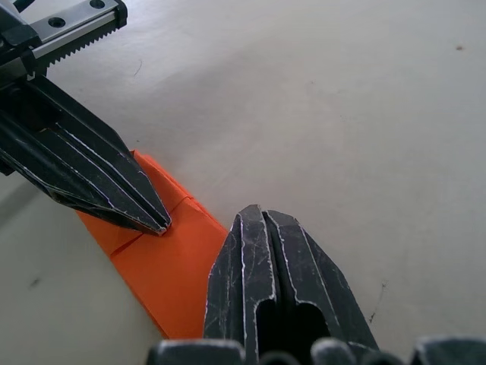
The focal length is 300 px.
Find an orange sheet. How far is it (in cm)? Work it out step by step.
Pixel: (164, 269)
Opposite edges: (127, 284), (204, 207)
Size in pixels = √((204 - 127)² + (284 - 207)²) = 109 px
True size ≈ 3.9 cm
Depth = focal length × true size / size in pixels = 300 × 3.9 / 109 = 10.7 cm
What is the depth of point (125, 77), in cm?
18.7
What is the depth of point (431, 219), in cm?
11.4
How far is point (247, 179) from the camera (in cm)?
13.2
